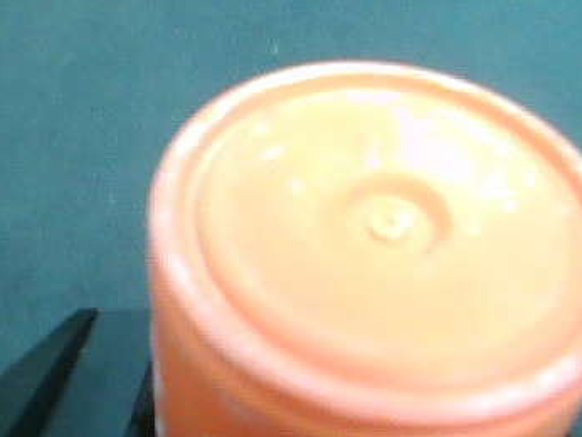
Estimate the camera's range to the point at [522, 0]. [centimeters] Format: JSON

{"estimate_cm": 66.4}

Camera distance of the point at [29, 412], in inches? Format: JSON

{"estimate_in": 3.6}

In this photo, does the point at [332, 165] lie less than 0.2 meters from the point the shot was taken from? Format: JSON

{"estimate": true}

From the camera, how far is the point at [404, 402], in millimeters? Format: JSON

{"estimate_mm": 73}

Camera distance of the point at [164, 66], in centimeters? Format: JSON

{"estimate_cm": 57.6}

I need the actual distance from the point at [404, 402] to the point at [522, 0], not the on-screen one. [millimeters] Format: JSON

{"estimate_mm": 648}

